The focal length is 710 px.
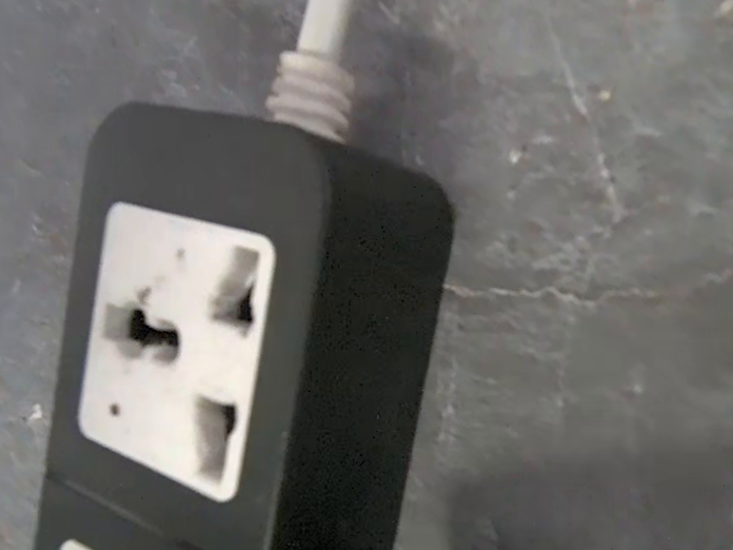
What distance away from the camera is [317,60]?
0.117 m

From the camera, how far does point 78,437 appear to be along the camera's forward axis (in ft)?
0.383

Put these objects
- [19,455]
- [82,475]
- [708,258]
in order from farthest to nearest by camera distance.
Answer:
[19,455] > [82,475] > [708,258]

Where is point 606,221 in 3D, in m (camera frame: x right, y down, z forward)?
(0.035, -0.007, 0.101)

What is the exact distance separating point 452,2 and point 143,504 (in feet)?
0.286

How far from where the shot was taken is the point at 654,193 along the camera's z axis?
0.097 meters

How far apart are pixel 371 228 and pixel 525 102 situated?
0.032m

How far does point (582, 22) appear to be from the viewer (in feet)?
0.347

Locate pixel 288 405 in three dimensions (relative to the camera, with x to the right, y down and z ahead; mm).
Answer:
(-10, 16, 93)

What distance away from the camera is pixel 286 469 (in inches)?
3.68

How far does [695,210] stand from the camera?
9.4 centimetres

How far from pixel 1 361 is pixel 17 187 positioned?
0.040 meters

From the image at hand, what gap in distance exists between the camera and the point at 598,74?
0.104 m

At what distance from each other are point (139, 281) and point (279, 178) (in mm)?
29

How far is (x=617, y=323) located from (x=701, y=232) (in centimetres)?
1.6

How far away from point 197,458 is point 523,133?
0.216 feet

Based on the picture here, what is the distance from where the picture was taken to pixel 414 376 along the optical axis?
0.369ft

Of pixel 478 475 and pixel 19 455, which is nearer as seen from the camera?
pixel 478 475

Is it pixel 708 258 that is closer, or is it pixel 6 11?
pixel 708 258

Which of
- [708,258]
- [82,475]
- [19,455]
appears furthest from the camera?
[19,455]

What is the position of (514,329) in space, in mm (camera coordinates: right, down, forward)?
(23, 8, 108)

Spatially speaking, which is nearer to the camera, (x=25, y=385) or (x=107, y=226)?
(x=107, y=226)

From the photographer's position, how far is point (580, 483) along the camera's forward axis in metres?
0.099
